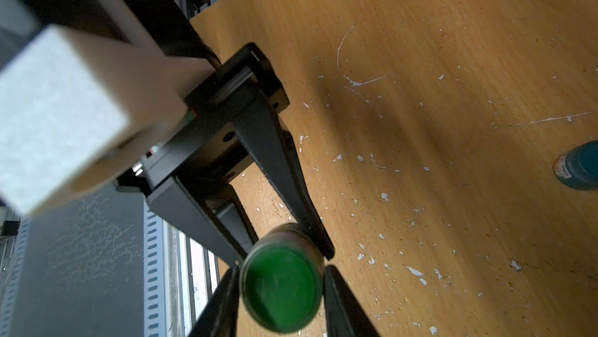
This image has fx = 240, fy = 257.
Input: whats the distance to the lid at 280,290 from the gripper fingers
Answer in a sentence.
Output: The lid at 280,290 lies roughly 8 mm from the fingertips.
